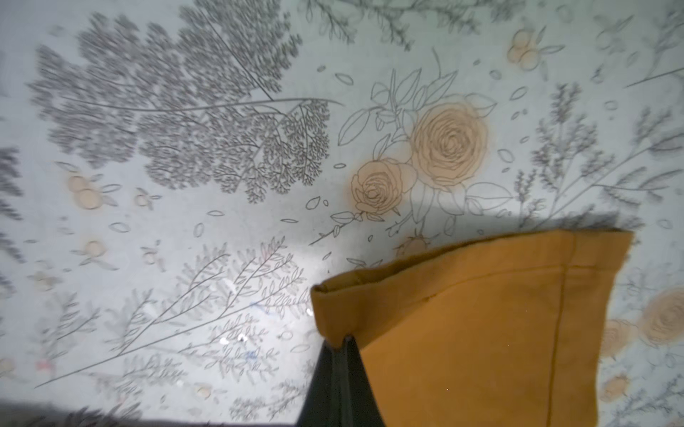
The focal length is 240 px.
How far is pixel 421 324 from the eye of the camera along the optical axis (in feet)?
0.455

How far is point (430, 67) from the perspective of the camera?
0.113 meters

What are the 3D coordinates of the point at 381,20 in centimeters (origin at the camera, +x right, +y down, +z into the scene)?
(2.0, -8.1, 10.7)

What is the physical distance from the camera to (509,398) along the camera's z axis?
6.11 inches

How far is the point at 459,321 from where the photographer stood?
140mm

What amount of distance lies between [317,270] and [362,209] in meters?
0.040

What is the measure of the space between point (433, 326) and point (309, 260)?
0.266ft

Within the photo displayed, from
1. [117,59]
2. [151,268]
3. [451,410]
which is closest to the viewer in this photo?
[117,59]

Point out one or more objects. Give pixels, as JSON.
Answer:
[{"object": "turned-back leg hem", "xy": [367, 306]}]

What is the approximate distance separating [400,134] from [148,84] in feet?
0.388

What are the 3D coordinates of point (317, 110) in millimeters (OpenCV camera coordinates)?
(-10, -46, 114)

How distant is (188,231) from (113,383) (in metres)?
0.102

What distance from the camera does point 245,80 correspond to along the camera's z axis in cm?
11.0

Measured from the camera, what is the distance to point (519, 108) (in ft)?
0.391

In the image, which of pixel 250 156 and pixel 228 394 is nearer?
pixel 250 156

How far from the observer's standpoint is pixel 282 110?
0.113 m

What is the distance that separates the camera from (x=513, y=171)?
12.6 centimetres

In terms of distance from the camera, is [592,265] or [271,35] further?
[592,265]
